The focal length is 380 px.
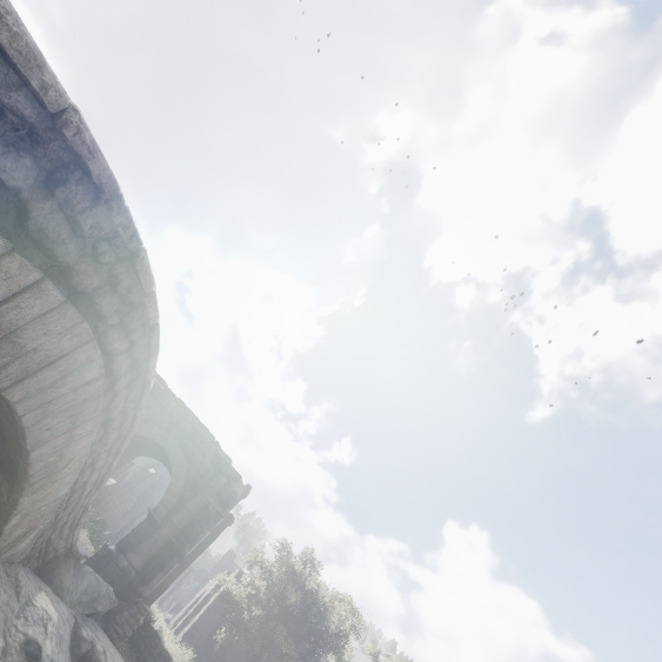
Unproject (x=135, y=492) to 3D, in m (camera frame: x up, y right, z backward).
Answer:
(-15.78, -19.44, -36.94)

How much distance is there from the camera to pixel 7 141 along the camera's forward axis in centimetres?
202

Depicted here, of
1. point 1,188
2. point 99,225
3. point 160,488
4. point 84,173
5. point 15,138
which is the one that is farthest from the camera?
point 160,488

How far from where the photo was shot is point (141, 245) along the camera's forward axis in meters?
3.37

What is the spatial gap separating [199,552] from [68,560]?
16.5 ft

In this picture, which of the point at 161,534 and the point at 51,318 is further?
the point at 161,534

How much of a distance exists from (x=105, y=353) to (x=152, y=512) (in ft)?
44.6

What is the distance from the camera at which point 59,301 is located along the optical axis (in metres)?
3.10

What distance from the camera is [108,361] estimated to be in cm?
442

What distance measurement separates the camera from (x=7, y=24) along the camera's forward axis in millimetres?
1647

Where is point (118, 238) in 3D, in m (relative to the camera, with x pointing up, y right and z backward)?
(0.80, -1.84, -3.14)

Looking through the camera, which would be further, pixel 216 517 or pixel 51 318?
pixel 216 517

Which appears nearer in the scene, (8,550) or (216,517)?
(8,550)

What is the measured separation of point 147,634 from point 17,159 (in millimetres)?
16773

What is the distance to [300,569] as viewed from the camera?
2218cm

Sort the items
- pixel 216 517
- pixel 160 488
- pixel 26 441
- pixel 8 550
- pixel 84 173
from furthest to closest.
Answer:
pixel 160 488
pixel 216 517
pixel 8 550
pixel 26 441
pixel 84 173

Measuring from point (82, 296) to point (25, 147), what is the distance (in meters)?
1.51

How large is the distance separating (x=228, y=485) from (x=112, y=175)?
53.7 feet

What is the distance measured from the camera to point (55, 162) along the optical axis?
230cm

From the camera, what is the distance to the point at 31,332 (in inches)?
123

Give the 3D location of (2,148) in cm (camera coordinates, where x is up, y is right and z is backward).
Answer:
(103, -186, -203)

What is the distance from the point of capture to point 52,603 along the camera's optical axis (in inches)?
293

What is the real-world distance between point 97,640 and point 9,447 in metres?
7.20
